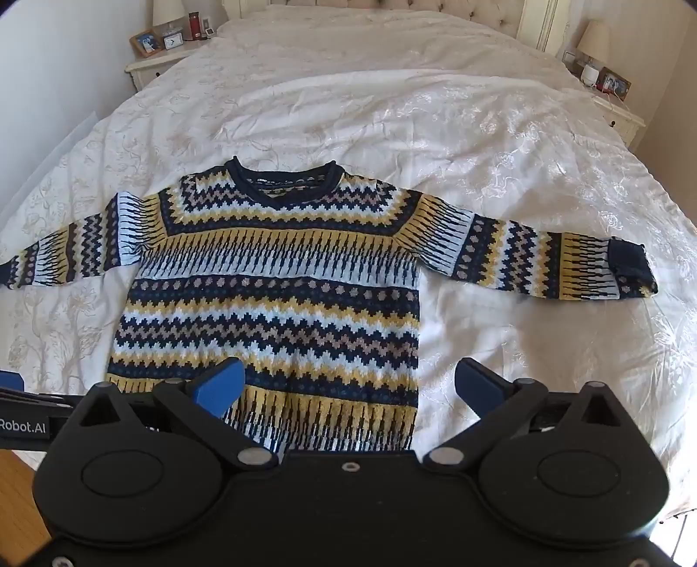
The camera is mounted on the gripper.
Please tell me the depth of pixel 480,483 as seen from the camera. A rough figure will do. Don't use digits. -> Forty-seven millimetres.
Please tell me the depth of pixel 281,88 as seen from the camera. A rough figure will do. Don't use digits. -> Six hundred sixty millimetres.
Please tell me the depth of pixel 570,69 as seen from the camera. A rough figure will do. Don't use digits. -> One thousand two hundred fifty-nine millimetres.
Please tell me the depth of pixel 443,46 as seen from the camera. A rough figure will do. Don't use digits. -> Nine hundred eighteen millimetres.
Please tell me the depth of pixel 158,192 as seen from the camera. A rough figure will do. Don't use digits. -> Four hundred fifty-six millimetres.
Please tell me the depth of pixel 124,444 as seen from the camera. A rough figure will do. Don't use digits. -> Fifty millimetres.
